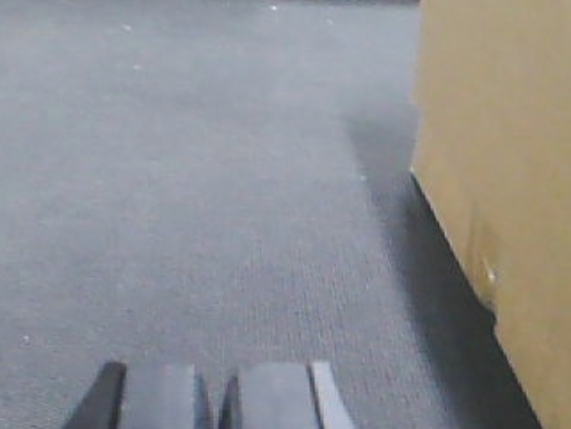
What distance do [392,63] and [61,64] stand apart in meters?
0.284

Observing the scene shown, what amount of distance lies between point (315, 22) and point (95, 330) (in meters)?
0.575

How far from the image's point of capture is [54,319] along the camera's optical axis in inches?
14.75

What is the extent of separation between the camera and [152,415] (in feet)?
0.303

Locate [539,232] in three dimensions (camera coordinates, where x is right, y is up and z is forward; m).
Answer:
(0.092, -0.006, 0.331)

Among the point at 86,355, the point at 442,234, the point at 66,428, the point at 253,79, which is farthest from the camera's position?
the point at 253,79

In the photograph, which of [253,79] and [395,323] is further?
[253,79]

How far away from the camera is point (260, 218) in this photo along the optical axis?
0.482 m

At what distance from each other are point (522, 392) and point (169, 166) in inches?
10.19

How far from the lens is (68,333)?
36.7cm

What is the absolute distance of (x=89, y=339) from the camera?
14.36 inches

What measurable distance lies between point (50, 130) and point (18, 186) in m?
0.088

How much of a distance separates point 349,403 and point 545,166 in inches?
4.49

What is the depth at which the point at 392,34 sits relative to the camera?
0.853 m

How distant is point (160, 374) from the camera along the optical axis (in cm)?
10.0

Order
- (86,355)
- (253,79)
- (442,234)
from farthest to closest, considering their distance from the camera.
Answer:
(253,79) → (442,234) → (86,355)

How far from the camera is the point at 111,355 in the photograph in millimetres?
356

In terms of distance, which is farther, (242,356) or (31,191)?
(31,191)

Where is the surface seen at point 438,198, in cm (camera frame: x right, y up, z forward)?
(8.3, 0.9, 49.2)

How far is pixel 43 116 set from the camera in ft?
1.960

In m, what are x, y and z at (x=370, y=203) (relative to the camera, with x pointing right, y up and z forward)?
(0.048, 0.006, 0.510)

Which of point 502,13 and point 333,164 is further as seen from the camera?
point 333,164

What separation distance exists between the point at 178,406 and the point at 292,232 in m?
0.376
